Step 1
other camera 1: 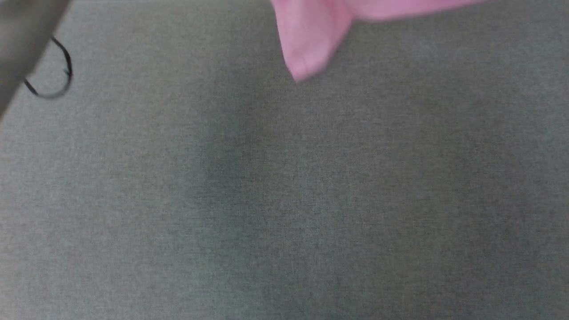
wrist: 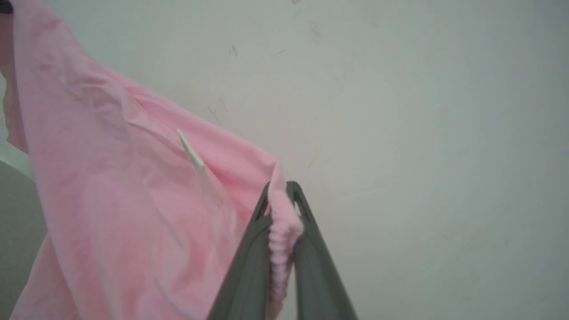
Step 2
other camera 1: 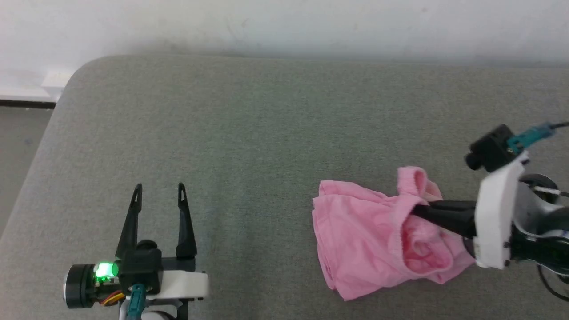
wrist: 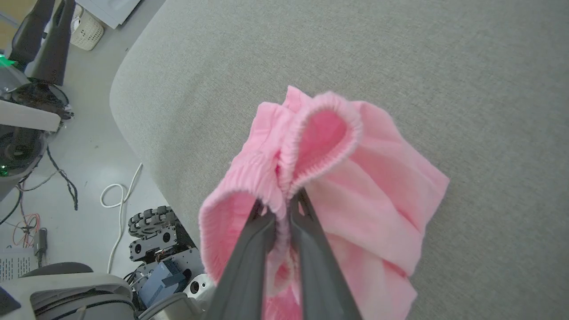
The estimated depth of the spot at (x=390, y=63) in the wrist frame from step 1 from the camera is 23.7 centimeters.
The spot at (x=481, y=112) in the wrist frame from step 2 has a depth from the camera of 17.9 centimeters.
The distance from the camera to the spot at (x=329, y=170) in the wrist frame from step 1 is 27.5 centimeters.
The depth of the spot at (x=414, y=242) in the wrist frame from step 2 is 14.5 centimeters.
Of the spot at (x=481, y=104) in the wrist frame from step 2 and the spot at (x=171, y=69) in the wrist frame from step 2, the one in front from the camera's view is the spot at (x=481, y=104) in the wrist frame from step 2.
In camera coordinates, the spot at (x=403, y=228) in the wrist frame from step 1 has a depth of 26.0 centimeters.
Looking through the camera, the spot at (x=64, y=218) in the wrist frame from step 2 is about 97.2 centimeters away.
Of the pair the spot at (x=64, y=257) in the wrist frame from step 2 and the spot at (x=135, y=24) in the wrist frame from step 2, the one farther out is the spot at (x=135, y=24) in the wrist frame from step 2.
